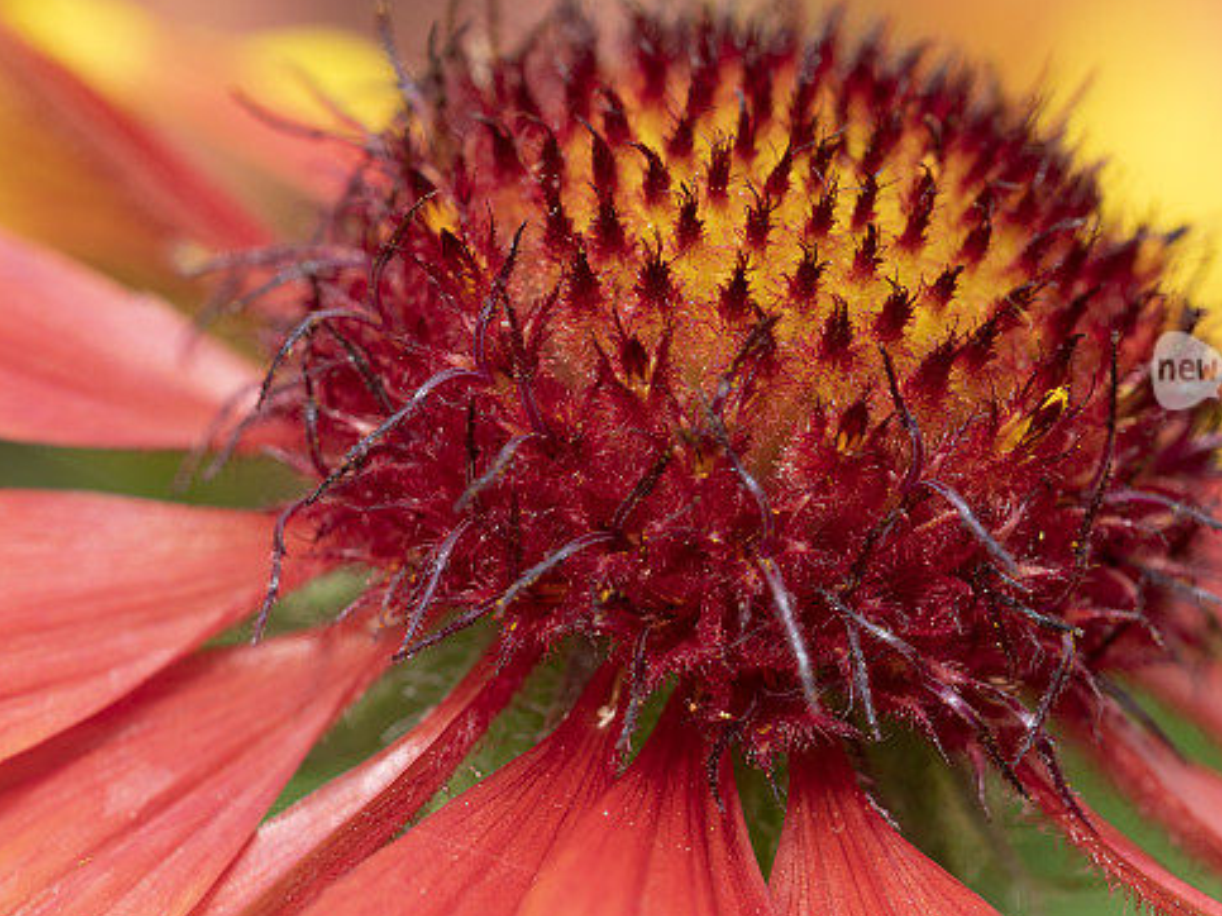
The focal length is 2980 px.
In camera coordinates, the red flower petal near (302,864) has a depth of 3 inches.
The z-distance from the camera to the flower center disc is 3 inches.
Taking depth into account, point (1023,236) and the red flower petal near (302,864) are 1 inch apart.
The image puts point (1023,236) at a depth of 3 inches.
